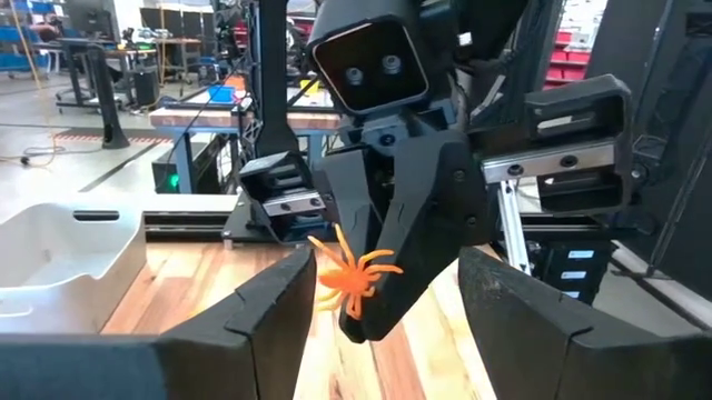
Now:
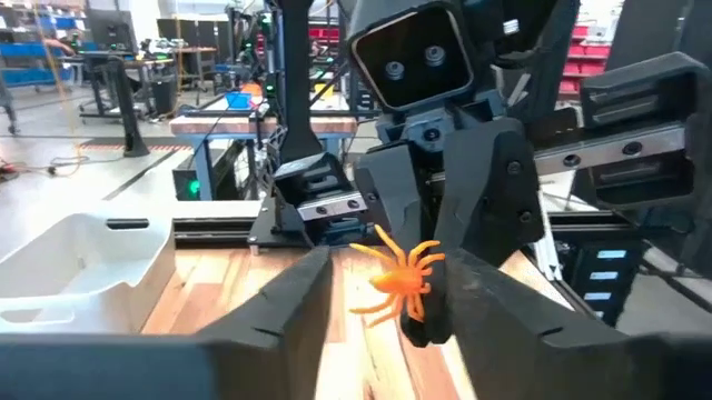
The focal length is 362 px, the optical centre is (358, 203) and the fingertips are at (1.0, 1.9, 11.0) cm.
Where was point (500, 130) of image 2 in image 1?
[445, 140]
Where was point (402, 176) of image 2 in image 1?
[355, 179]
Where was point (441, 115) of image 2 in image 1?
[395, 121]
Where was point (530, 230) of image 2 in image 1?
[475, 234]
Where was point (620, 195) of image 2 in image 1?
[562, 203]
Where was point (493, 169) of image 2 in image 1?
[438, 176]
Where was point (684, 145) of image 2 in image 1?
[614, 160]
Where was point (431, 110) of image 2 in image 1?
[386, 116]
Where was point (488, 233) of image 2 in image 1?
[435, 236]
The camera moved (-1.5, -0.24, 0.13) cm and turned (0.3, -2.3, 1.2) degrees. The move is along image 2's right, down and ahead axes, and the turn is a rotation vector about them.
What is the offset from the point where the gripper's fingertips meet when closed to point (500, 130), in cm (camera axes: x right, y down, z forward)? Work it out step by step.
In image 1: (445, 140)
Lens distortion: small
Corrected for the turn = (445, 140) rotated by (-0.3, 2.3, -1.2) degrees = (459, 139)
Shift in x = 459 - 500 = -41 px
Pixels from centre = 459 - 358 = 101 px
Depth = (focal length × move right - pixels from centre × move ahead) / shift = (362 × (-1.5) - 101 × 0.13) / (-41) = (-543 - 13.13) / (-41) = -556.13 / (-41) = 13.6 cm
Right of the camera = (x - centre x) × depth / focal length = (500 - 358) × 13.6 / 362 = 5.3 cm
Down from the camera = (y - centre y) × depth / focal length = (130 - 203) × 13.6 / 362 = -2.7 cm
From the fingertips = (right, down, depth) - fingertips = (5.3, -2.7, 13.6) - (1.0, 1.9, 11.0) = (4.3, -4.6, 2.6) cm
Between the fingers? no
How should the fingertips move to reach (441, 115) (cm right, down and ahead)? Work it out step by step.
In image 1: (395, 121)
Lens distortion: small
Corrected for the turn = (395, 121) rotated by (-0.3, 2.3, -1.2) degrees = (408, 122)
Shift in x = 408 - 441 = -33 px
Pixels from centre = 408 - 358 = 50 px
Depth = (focal length × move right - pixels from centre × move ahead) / shift = (362 × (-1.5) - 50 × 0.13) / (-33) = (-543 - 6.5) / (-33) = -549.5 / (-33) = 16.7 cm
Right of the camera = (x - centre x) × depth / focal length = (441 - 358) × 16.7 / 362 = 3.8 cm
Down from the camera = (y - centre y) × depth / focal length = (115 - 203) × 16.7 / 362 = -4.1 cm
From the fingertips = (right, down, depth) - fingertips = (3.8, -4.1, 16.7) - (1.0, 1.9, 11.0) = (2.8, -6.0, 5.7) cm
Between the fingers? no
